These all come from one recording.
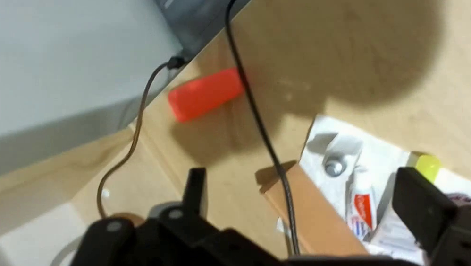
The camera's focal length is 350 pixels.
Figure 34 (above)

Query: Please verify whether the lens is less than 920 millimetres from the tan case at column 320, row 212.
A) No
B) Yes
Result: B)
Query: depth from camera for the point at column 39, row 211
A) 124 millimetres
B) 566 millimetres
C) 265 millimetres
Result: B)
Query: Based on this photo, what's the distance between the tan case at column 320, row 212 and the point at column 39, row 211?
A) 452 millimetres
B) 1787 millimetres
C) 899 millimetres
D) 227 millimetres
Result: A)
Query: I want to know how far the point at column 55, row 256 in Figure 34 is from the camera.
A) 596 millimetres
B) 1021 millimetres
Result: A)
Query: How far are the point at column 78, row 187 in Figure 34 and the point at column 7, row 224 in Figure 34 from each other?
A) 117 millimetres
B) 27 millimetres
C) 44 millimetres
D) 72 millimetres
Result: A)
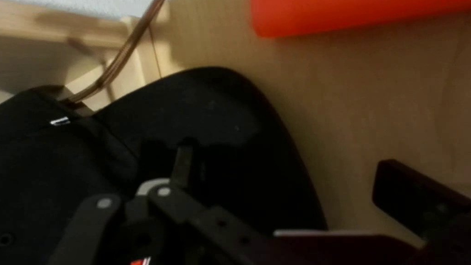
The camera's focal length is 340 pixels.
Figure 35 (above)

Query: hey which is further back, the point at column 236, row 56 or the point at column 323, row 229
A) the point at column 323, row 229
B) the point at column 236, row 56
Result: B)
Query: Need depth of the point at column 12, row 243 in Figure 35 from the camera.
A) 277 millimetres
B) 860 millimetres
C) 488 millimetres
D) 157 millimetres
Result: D)
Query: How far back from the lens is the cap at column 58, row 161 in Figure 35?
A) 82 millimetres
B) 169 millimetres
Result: B)
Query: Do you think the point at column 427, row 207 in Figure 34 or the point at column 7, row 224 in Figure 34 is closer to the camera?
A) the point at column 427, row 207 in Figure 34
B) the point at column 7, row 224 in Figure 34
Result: A)
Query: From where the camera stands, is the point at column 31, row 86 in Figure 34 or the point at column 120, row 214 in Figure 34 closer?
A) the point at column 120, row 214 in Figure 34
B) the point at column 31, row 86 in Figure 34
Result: A)
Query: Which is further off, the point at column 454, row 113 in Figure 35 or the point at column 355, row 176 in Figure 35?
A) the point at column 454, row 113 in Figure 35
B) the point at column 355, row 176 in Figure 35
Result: B)
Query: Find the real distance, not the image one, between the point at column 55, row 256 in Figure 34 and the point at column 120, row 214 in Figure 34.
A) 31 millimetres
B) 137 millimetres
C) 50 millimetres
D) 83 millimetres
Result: B)
